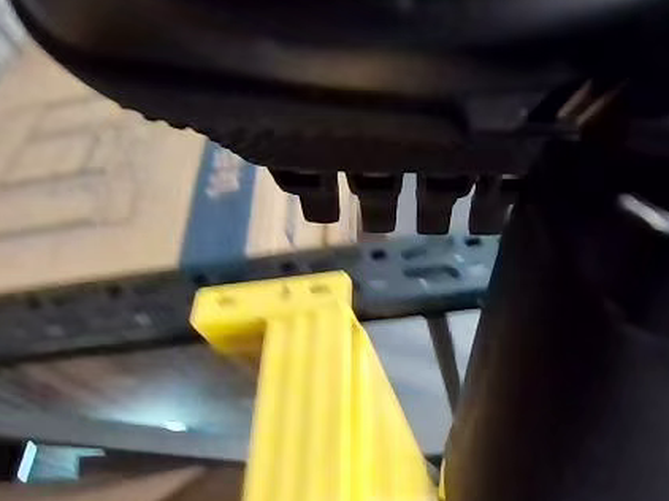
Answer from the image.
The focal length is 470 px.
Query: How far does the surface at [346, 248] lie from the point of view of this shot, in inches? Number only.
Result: 12.7
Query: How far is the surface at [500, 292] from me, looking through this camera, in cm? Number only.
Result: 6.0
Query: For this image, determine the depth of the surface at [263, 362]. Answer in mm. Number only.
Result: 283
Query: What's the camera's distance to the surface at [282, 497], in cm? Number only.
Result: 22.4
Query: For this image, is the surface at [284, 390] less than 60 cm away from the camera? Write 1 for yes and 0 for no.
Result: 1
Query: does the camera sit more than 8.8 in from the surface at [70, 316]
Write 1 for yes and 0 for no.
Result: 1
